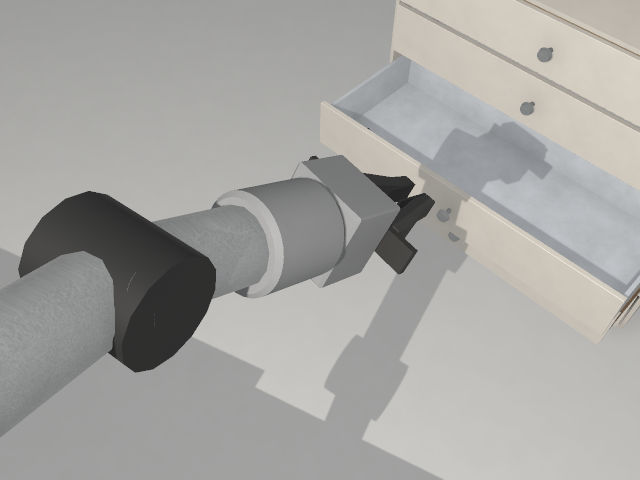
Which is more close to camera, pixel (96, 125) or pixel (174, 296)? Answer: Pixel (174, 296).
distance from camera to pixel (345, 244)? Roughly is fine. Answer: 0.4 m.
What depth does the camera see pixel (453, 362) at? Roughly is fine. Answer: 1.5 m.
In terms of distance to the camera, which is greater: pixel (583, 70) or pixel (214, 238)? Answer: Pixel (583, 70).
